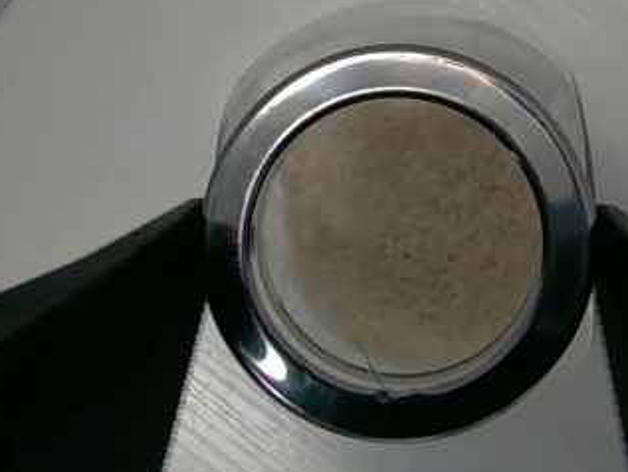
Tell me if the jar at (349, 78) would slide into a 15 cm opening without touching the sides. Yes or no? Yes.
